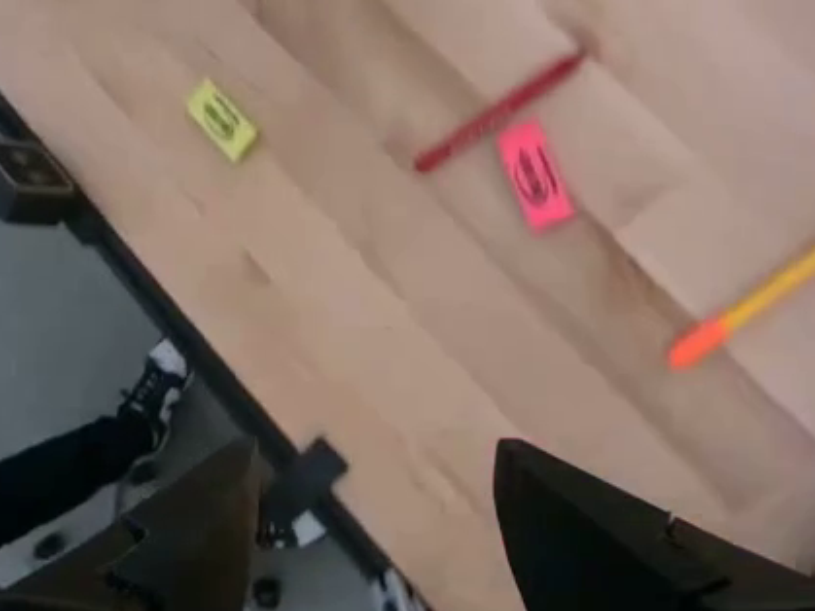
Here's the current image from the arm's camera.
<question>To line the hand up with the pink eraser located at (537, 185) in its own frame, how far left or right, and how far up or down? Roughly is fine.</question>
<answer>9cm to the right; 3cm up</answer>
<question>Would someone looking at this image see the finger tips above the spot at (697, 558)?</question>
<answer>yes</answer>
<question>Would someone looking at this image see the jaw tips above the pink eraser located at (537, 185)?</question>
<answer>no</answer>
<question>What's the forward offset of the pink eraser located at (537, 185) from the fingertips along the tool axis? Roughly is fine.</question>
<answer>approx. 20cm</answer>
